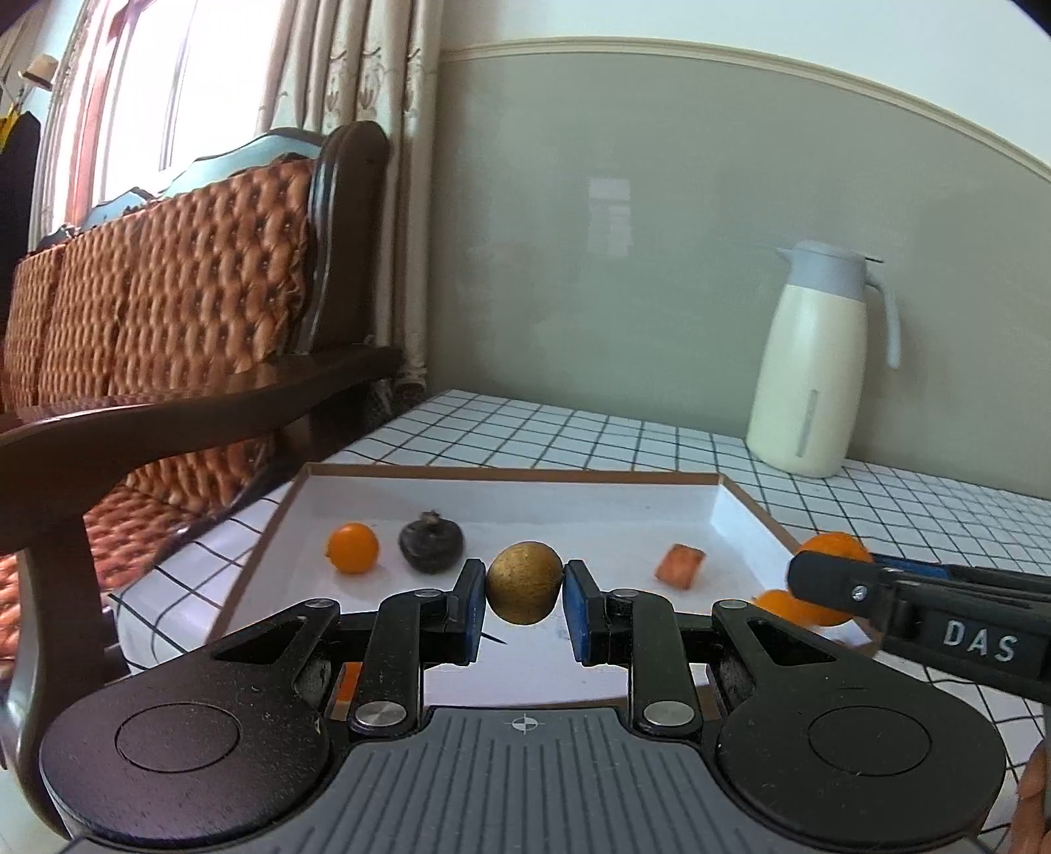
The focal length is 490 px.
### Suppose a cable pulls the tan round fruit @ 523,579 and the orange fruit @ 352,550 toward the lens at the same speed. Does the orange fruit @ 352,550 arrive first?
No.

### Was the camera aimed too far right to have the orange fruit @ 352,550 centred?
Yes.

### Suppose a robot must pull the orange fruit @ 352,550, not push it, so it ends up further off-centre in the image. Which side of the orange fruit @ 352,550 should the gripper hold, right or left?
Left.

